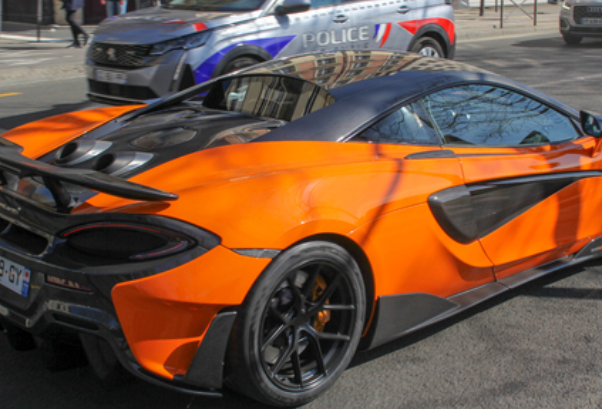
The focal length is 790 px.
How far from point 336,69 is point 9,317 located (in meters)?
1.95

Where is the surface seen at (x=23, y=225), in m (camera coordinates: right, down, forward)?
(-1.05, 0.08, 2.99)

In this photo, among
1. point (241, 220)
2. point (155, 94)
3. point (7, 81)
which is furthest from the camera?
point (7, 81)

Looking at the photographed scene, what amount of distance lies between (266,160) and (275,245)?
1.38 ft

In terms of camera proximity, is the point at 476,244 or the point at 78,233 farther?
the point at 476,244

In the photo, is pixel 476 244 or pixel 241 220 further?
pixel 476 244

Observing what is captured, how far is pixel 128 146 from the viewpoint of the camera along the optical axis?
141 inches

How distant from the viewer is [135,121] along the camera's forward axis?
410cm

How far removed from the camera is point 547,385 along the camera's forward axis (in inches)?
130

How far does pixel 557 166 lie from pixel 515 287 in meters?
0.65

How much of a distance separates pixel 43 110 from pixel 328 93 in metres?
6.88

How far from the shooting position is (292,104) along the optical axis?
12.2 feet

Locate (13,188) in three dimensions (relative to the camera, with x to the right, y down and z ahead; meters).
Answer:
(-1.14, -0.06, 3.14)

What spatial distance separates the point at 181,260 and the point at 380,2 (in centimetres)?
799

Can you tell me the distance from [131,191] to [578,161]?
2.49 m

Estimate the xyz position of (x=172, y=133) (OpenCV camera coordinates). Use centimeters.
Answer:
(-60, -33, 369)

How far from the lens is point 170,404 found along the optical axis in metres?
3.18

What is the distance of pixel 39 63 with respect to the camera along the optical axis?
1411 centimetres

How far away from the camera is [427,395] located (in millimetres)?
3233

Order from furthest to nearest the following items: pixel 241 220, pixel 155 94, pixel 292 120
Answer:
pixel 155 94
pixel 292 120
pixel 241 220

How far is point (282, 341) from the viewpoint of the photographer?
3.07m

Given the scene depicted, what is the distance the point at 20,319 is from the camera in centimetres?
296

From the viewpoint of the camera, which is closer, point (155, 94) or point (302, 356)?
point (302, 356)
